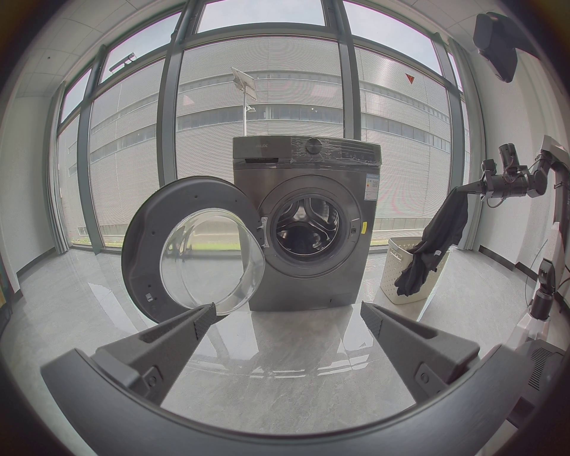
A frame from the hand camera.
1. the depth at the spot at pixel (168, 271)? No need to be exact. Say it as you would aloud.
Thirty centimetres.
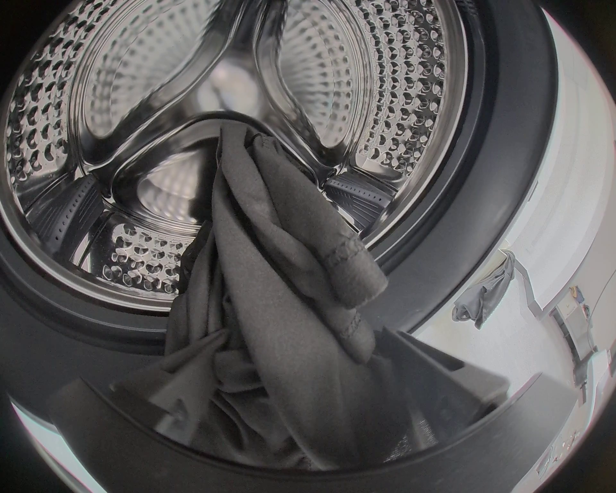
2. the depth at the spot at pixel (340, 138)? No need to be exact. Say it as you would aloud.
Twenty-nine centimetres.
